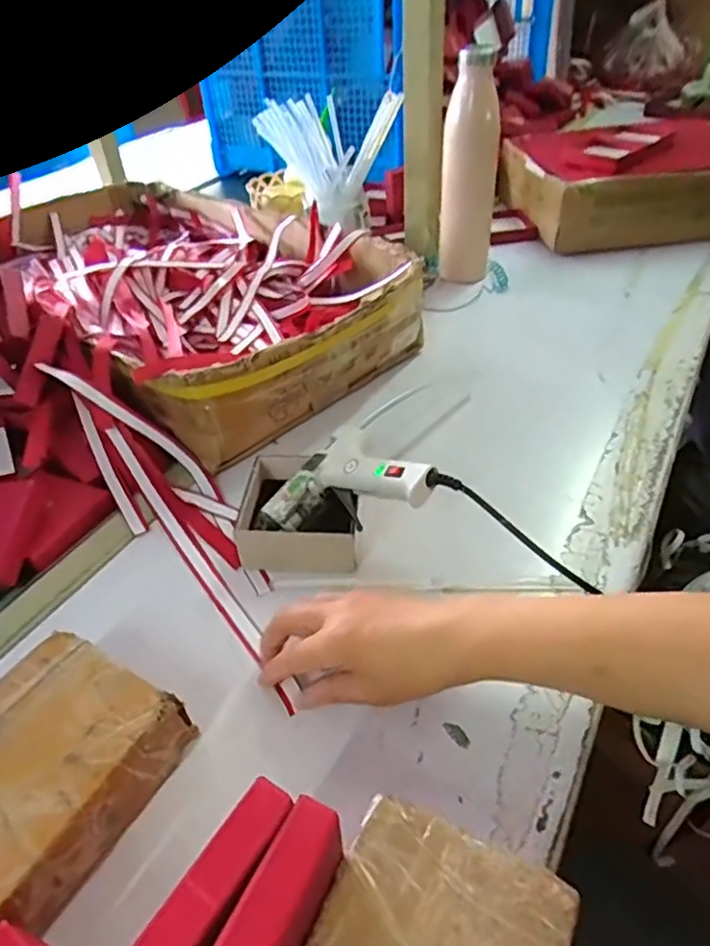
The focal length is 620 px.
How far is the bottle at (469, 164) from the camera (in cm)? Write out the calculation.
Endpoints: (475, 44), (465, 284)
Actual span ≈ 32.3 cm
Apparent span = √((475 − 465)² + (284 − 44)²) = 240 px
Depth = focal length × actual span / apparent span = 620 × 32.3 / 240 = 83.4 cm
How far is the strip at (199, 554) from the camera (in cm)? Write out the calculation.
Endpoints: (115, 426), (295, 709)
Actual span ≈ 28.1 cm
Apparent span = √((295 − 115)² + (709 − 426)²) = 335 px
Depth = focal length × actual span / apparent span = 620 × 28.1 / 335 = 52.0 cm
